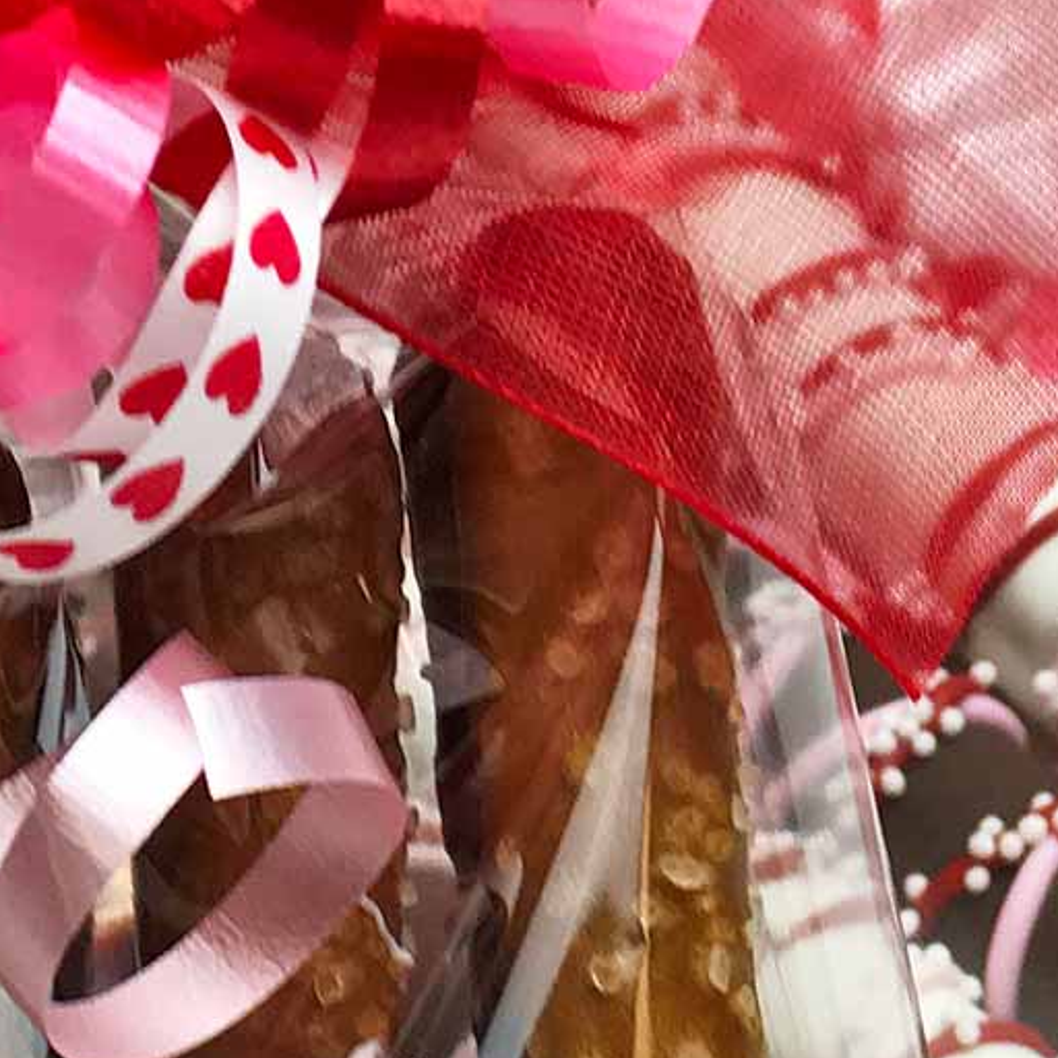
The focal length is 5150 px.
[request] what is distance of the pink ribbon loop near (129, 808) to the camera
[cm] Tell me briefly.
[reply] The camera is 22.0 centimeters from the pink ribbon loop near (129, 808).
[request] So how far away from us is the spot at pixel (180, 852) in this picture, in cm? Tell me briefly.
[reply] Maybe 22.5 centimeters.
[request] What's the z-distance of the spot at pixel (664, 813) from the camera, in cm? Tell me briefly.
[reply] I'd estimate 22.8 centimeters.
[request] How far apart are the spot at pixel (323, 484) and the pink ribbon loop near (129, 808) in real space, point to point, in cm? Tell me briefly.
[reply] About 1.8 centimeters apart.
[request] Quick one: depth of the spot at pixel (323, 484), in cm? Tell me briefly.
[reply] About 22.6 centimeters from the camera.
